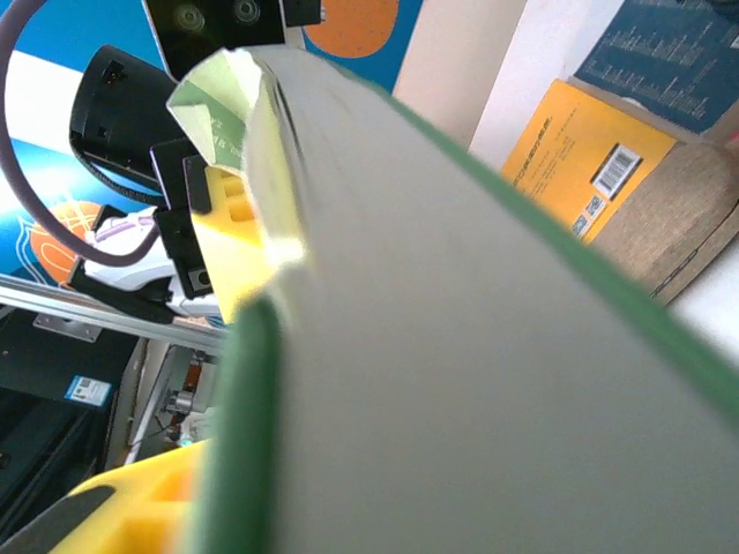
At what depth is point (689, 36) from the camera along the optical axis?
0.299 metres

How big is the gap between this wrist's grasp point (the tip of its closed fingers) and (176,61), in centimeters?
14.7

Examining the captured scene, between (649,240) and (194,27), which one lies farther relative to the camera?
(649,240)

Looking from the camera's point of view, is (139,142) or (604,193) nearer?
(139,142)

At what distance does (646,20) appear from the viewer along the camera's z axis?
0.346 meters

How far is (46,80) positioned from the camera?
0.669 metres

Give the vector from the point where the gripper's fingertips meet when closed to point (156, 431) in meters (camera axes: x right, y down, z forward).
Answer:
(-0.425, 0.276, 0.811)

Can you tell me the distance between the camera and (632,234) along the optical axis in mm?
266

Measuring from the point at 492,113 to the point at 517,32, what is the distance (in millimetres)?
114

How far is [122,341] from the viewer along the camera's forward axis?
0.918 meters

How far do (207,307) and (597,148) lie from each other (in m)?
0.409

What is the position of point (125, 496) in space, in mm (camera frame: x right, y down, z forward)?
(-33, 30, 61)

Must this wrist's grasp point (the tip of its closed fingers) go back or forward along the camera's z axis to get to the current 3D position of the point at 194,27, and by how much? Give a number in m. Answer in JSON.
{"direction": "forward", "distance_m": 0.059}

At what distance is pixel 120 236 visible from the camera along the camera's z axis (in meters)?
0.401

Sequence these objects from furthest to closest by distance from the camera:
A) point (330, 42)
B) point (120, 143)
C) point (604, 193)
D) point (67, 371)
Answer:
point (67, 371)
point (330, 42)
point (604, 193)
point (120, 143)

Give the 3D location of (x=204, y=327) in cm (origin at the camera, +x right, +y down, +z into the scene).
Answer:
(-29.2, 9.0, 81.4)

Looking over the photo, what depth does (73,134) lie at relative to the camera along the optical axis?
0.219m

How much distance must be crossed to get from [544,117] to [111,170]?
0.389 metres

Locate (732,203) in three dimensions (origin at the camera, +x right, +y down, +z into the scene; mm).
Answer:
(183, -37, 225)

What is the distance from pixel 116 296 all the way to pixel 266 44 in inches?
15.03

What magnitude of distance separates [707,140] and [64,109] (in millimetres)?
804

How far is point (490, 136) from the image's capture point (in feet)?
1.998

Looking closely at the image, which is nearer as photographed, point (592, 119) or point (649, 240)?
point (649, 240)

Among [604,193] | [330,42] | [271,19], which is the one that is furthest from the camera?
[330,42]

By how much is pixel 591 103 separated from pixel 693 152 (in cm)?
15.5

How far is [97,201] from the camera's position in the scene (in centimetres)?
73.3

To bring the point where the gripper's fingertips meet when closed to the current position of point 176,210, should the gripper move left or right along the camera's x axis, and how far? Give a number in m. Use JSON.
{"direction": "left", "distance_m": 0.076}
